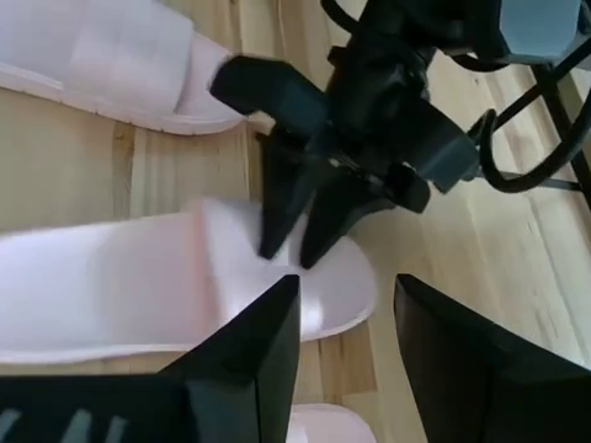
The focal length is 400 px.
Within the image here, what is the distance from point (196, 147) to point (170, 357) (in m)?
0.164

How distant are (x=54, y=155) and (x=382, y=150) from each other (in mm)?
231

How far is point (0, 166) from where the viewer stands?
0.277m

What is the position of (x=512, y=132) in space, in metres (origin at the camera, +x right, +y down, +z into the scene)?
(0.264, -0.109, 0.470)

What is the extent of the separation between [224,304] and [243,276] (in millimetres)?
21

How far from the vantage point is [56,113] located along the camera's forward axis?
1.001ft

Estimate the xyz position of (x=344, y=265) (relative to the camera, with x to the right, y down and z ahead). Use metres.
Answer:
(0.036, 0.032, 0.293)

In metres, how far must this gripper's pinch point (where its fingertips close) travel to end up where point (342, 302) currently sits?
0.179

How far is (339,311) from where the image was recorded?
0.279 m

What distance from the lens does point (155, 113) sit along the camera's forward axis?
0.301 metres

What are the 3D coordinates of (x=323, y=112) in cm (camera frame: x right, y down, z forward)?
(1.5, -5.8, 21.1)

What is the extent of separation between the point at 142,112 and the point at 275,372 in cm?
27.8

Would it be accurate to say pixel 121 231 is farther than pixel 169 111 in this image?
No

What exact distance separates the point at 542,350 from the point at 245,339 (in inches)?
1.96

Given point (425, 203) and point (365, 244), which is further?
point (365, 244)

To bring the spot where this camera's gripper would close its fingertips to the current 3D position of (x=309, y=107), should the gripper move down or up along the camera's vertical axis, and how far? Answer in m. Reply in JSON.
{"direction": "up", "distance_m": 0.078}

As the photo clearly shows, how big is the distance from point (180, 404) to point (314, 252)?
0.765 feet

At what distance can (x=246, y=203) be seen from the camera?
0.277 meters

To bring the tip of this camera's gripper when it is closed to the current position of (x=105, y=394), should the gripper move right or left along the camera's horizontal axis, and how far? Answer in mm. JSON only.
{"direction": "left", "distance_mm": 33}

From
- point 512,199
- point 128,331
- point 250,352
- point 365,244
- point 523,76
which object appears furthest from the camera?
point 523,76

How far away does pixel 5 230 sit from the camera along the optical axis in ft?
0.857

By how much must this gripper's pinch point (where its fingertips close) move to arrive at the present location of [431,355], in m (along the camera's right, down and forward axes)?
(0.011, 0.008, -0.030)

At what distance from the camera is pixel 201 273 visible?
0.255 m

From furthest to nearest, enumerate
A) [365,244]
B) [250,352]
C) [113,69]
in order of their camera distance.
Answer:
[365,244], [113,69], [250,352]

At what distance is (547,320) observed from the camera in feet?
1.203

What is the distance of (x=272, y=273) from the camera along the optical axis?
260mm

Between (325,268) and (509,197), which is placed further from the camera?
(509,197)
